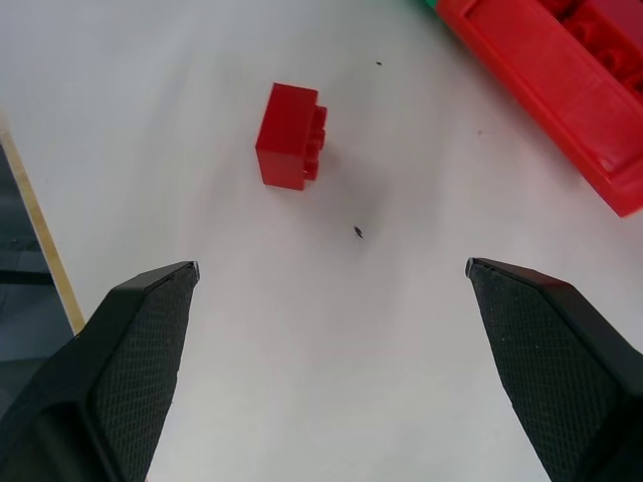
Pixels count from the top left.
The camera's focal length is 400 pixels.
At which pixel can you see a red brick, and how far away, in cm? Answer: column 290, row 136, 15 centimeters
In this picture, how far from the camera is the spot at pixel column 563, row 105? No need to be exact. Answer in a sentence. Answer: I'd say 16 centimeters.
